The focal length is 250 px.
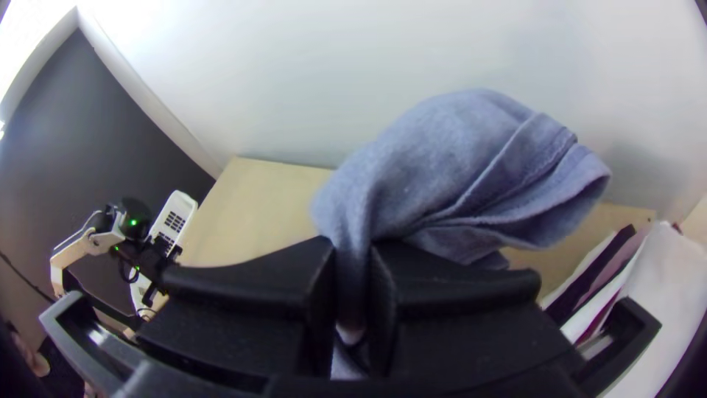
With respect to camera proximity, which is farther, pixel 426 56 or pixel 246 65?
pixel 246 65

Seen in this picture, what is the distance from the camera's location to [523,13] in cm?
19.1

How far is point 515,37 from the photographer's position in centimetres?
22.0

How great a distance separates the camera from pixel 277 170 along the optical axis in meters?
0.700

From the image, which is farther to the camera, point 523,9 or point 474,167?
point 523,9

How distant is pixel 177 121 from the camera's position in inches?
40.04

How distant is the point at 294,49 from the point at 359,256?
1.299ft

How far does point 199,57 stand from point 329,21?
1.349 feet

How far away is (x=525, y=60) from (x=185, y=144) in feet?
5.292

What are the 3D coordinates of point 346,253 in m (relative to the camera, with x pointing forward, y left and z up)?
(0.081, 0.003, -0.028)

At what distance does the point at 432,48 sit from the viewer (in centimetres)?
28.9

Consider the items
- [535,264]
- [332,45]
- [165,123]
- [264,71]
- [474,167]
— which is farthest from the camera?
[165,123]

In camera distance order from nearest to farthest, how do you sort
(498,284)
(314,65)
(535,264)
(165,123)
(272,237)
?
(498,284), (535,264), (314,65), (272,237), (165,123)

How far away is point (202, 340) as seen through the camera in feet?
0.100

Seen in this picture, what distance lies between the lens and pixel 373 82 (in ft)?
1.257

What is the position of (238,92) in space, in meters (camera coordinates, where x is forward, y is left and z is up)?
(0.566, 0.287, 0.191)

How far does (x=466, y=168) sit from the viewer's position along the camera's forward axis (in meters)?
0.088

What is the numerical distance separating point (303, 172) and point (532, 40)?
56.6cm

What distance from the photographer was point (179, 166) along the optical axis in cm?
148.3

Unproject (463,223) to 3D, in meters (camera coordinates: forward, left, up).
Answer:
(0.085, -0.040, -0.020)

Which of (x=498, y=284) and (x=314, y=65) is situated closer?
(x=498, y=284)

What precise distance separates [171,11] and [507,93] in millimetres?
704
